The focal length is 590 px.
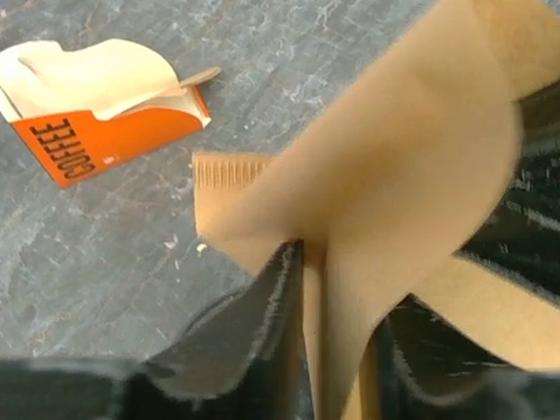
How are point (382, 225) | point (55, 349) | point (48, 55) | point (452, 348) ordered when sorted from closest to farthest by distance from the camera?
point (452, 348)
point (382, 225)
point (48, 55)
point (55, 349)

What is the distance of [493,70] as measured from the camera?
0.276 feet

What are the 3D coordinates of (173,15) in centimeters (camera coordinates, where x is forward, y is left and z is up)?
(58.0, 10.3, 19.0)

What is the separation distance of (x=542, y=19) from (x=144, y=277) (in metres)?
0.430

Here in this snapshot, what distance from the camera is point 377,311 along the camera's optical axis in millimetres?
99

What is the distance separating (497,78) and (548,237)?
4.7 cm

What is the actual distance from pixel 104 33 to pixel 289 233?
49.7cm

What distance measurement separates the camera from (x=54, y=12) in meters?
0.579

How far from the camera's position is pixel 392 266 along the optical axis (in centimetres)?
10.2

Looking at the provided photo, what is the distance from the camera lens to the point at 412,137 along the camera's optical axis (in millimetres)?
99

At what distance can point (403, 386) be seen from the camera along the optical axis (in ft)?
0.215

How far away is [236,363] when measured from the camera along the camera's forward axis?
0.258 ft

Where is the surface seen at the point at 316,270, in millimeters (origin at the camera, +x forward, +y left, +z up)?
(132, -9, -13)

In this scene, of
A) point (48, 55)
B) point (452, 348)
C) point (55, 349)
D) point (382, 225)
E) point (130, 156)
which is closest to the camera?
point (452, 348)

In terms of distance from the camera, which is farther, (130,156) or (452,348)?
(130,156)

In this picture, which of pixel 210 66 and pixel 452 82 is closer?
pixel 452 82

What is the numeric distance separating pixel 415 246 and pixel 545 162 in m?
0.029

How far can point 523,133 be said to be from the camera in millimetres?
96

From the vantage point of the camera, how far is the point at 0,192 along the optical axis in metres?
0.511

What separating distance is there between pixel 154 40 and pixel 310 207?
48.8 centimetres

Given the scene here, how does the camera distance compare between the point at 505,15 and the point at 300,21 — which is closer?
the point at 505,15

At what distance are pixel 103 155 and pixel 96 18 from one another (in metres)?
0.173

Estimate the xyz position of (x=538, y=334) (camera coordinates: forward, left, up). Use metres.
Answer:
(0.142, -0.064, -0.031)
